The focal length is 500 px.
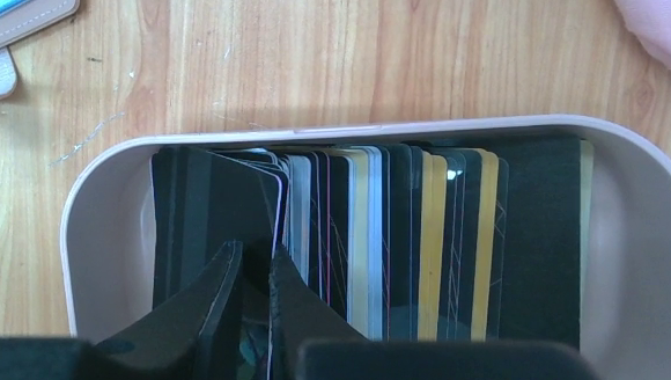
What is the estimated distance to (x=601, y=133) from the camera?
0.472 feet

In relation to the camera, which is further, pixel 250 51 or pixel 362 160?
pixel 250 51

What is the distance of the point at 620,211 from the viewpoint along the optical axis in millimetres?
174

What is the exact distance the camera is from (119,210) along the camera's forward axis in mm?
183

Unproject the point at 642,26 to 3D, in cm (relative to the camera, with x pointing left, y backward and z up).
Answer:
(-9.3, -16.4, 5.0)

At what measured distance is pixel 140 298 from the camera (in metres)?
0.20

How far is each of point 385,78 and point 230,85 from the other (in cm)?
5.8

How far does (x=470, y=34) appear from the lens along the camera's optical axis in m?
0.18

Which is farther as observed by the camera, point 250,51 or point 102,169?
point 250,51

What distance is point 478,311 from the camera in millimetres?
165

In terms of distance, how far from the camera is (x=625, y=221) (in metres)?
0.17

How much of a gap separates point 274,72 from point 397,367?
166 millimetres

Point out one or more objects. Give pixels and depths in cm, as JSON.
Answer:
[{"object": "oval pink-rimmed tray", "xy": [669, 262], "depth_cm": 15.2}, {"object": "credit cards", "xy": [391, 239], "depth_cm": 16.6}]

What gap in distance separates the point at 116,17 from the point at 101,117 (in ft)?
0.13

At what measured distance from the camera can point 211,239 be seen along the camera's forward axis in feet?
0.52

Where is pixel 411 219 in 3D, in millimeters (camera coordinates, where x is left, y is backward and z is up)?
(-24, -164, -9)

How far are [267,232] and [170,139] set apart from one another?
0.04 meters
